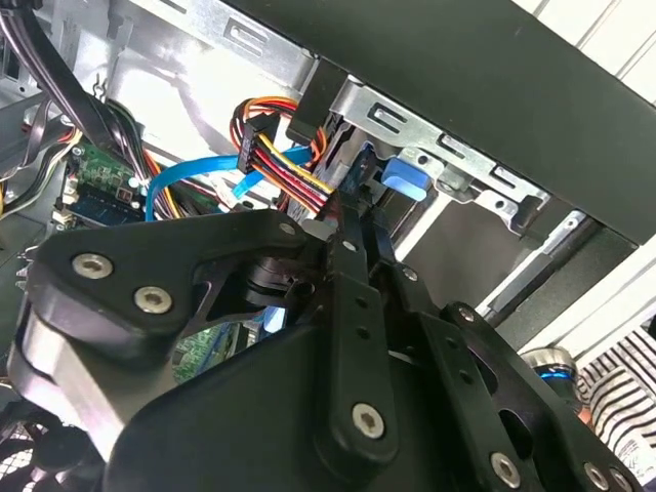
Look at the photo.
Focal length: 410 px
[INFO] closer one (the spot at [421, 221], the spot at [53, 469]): the spot at [421, 221]
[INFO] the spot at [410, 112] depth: 12 centimetres
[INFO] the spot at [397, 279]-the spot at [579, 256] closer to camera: the spot at [397, 279]
